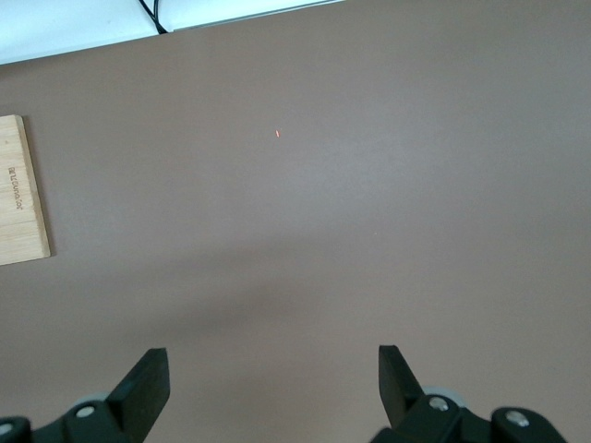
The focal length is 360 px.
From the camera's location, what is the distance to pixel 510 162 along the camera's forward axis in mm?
589

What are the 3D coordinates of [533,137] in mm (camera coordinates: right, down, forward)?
(390, -141, 587)

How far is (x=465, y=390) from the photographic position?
0.61 meters

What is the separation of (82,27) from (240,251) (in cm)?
45.9

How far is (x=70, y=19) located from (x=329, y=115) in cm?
45.9

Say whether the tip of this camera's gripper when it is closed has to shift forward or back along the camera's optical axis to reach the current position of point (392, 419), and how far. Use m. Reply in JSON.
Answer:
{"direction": "back", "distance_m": 0.036}

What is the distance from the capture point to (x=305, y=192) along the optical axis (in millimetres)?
597

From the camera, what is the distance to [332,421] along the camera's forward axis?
61.3cm

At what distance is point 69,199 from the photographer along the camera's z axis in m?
0.60

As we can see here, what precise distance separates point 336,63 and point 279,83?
0.328 feet

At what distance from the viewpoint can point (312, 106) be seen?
0.59 m

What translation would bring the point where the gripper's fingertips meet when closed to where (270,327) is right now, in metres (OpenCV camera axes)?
(-0.036, 0.118, 0.444)

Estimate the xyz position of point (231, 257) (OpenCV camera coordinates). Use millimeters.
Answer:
(-112, 57, 603)

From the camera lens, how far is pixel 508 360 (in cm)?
60.4

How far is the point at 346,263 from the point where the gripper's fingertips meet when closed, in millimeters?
447

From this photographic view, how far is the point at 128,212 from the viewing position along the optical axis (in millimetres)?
603

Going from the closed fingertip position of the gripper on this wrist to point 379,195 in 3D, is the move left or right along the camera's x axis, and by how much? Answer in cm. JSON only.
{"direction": "right", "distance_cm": 14.7}

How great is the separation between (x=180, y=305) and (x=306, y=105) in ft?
1.31

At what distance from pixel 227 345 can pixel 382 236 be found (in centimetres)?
32.2

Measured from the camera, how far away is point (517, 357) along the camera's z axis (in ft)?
1.98

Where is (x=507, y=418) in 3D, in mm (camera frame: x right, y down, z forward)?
(57, 53, 96)

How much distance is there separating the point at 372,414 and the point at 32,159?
72.7 centimetres
